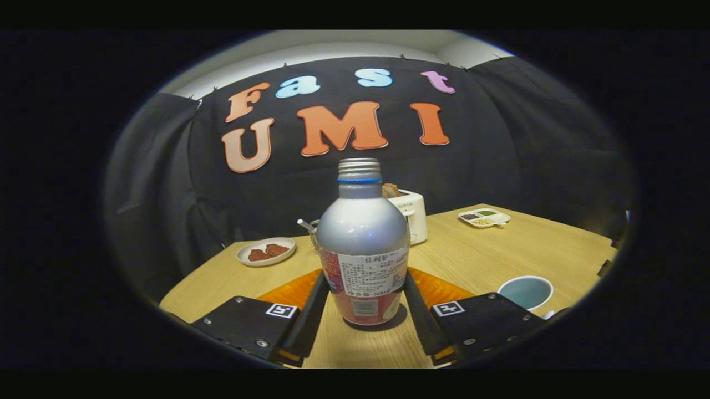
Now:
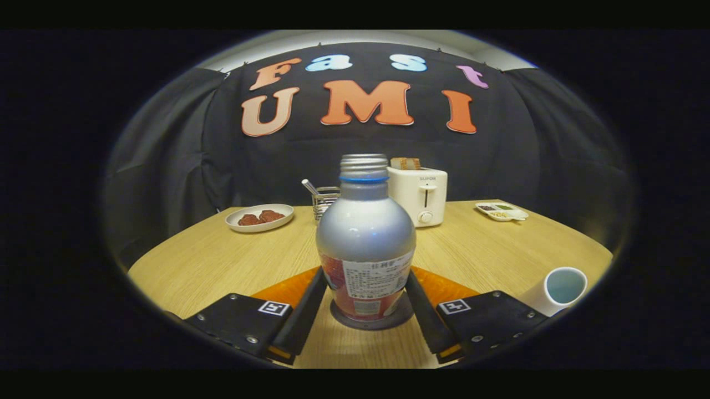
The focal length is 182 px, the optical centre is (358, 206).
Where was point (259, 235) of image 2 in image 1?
[270, 267]
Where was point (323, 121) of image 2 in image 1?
[303, 152]
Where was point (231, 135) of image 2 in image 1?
[218, 170]
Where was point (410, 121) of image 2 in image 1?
[385, 142]
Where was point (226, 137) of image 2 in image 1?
[213, 173]
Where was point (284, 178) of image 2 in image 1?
[279, 216]
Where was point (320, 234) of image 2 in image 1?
moved
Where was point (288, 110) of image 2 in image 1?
[268, 144]
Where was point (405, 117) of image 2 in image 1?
[379, 139]
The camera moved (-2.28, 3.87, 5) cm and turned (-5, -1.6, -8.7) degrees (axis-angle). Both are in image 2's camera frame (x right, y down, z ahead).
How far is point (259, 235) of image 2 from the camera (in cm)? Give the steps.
Match in image 1: (270, 267)
Lens distortion: too large to triangulate
Depth ≈ 37.4 cm
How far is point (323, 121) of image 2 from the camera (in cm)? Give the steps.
Match in image 1: (303, 152)
Lens distortion: too large to triangulate
Depth ≈ 59.7 cm
